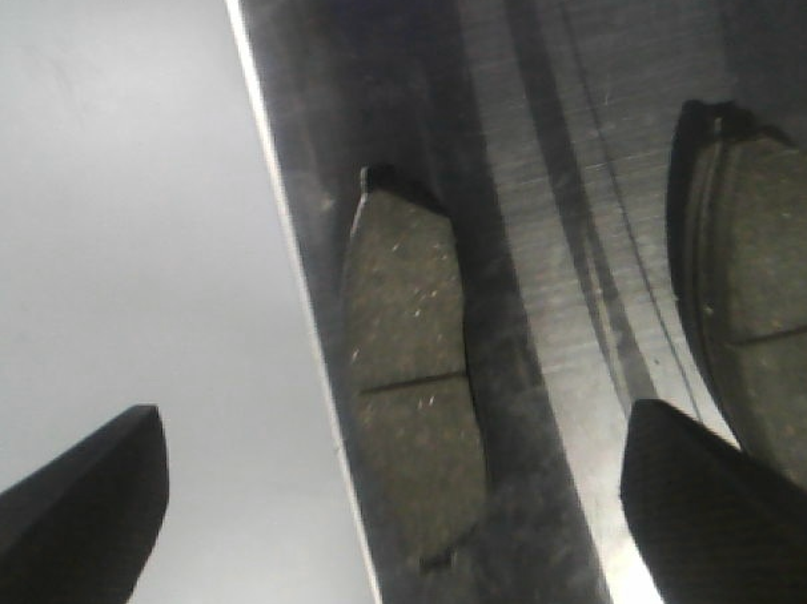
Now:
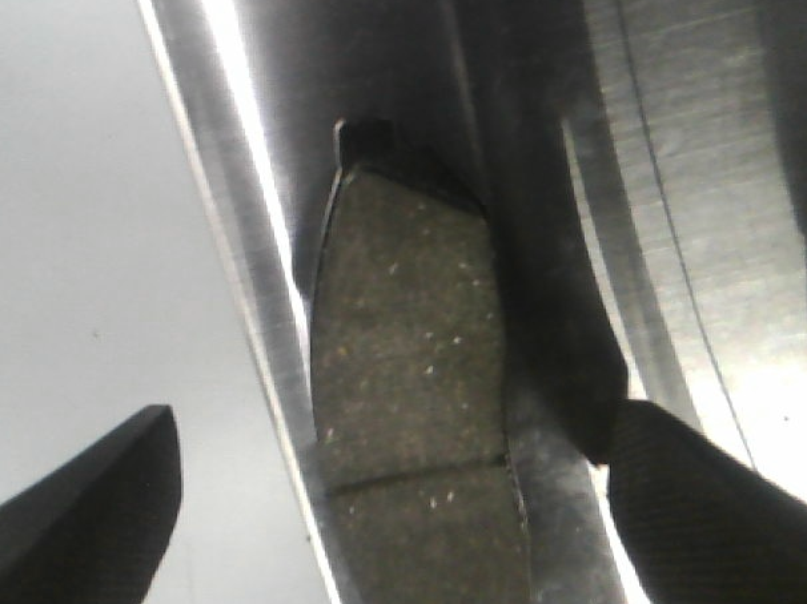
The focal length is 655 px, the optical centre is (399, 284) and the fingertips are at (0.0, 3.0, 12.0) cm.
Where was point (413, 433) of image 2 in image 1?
[407, 355]
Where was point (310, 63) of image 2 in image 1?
[347, 134]
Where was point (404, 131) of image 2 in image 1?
[402, 171]
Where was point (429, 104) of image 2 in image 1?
[418, 156]
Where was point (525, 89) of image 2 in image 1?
[476, 147]
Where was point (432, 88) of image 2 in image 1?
[419, 147]
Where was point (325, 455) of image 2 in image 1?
[352, 369]
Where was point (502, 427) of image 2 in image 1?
[464, 353]
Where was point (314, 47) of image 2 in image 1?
[350, 125]
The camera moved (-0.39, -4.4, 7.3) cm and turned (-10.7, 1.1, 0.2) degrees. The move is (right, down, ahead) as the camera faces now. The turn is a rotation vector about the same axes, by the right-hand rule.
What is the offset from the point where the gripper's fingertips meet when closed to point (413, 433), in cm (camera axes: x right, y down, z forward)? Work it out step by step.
Same point in image 1: (407, 355)
Lens distortion: small
Without the rotation = (407, 355) rotated by (10.7, -1.1, -0.2) degrees = (394, 232)
Parallax in y = 232 − 433 = -201 px
Pixels from centre = 232 − 284 = -52 px
Depth = (focal length × move down − pixels from centre × move ahead) / parallax = (655 × (-4.4) − (-52) × 7.3) / (-201) = (-2882 − (-379.6)) / (-201) = -2502.4 / (-201) = 12.4 cm
Right of the camera = (x − centre x) × depth / focal length = (413 − 399) × 12.4 / 655 = 0.3 cm
Down from the camera = (y − centre y) × depth / focal length = (433 − 284) × 12.4 / 655 = 2.8 cm
From the fingertips = (right, down, depth) − fingertips = (0.3, 2.8, 12.4) − (0.0, 3.0, 12.0) = (0.3, -0.2, 0.4) cm
Would the fingertips close on that exact spot? yes
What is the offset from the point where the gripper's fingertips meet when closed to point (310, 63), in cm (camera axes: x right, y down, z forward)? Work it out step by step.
Same point in image 1: (347, 134)
Lens distortion: small
Without the rotation = (347, 134) rotated by (10.7, -1.1, -0.2) degrees = (330, -2)
Parallax in y = -2 − 63 = -65 px
Pixels from centre = -2 − 284 = -286 px
Depth = (focal length × move down − pixels from centre × move ahead) / parallax = (655 × (-4.4) − (-286) × 7.3) / (-65) = (-2882 − (-2087.8)) / (-65) = -794.2 / (-65) = 12.2 cm
Right of the camera = (x − centre x) × depth / focal length = (310 − 399) × 12.2 / 655 = -1.7 cm
Down from the camera = (y − centre y) × depth / focal length = (63 − 284) × 12.2 / 655 = -4.1 cm
From the fingertips = (right, down, depth) − fingertips = (-1.7, -4.1, 12.2) − (0.0, 3.0, 12.0) = (-1.7, -7.1, 0.2) cm
Would the fingertips close on that exact spot? no
